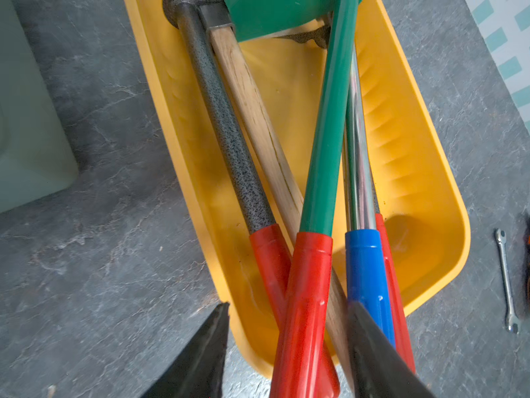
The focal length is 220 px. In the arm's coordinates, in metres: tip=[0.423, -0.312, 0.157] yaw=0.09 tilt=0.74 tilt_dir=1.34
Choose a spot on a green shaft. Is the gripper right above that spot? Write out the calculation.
Green shaft: at (318, 208)
Where the gripper would land: (262, 293)
Offset right in the picture ≈ 0.031 m
Offset up in the picture ≈ 0.052 m
Picture right, in the arm's axes = (cos(yaw), sin(yaw)) = (cos(0.09), sin(0.09)) = (0.996, 0.090)
Picture up, in the arm's axes = (-sin(yaw), cos(yaw)) = (-0.090, 0.996)
Move = offset right × picture right + offset up × picture up = 0.031 × (0.996, 0.090) + 0.052 × (-0.090, 0.996) = (0.026, 0.055) m
Target = tip + move = (0.423, -0.312) + (0.026, 0.055) = (0.449, -0.257) m
Length of the move = √(0.026² + 0.055²) = 0.061 m
Lined up (within 0.02 m)? 0.061 ≥ 0.02, so no
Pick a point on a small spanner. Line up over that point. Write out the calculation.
Small spanner: at (513, 321)
Where the gripper would land: (262, 293)
Offset right in the picture ≈ 0.379 m
Offset up in the picture ≈ -0.069 m
Picture right, in the arm's axes = (cos(yaw), sin(yaw)) = (cos(0.09), sin(0.09)) = (0.996, 0.090)
Picture up, in the arm's axes = (-sin(yaw), cos(yaw)) = (-0.090, 0.996)
Move = offset right × picture right + offset up × picture up = 0.379 × (0.996, 0.090) + (-0.069) × (-0.090, 0.996) = (0.384, -0.035) m
Target = tip + move = (0.423, -0.312) + (0.384, -0.035) = (0.807, -0.347) m
Length of the move = √(0.384² + (-0.035)²) = 0.386 m
Already lined up (within 0.02 m)? 0.386 ≥ 0.02, so no
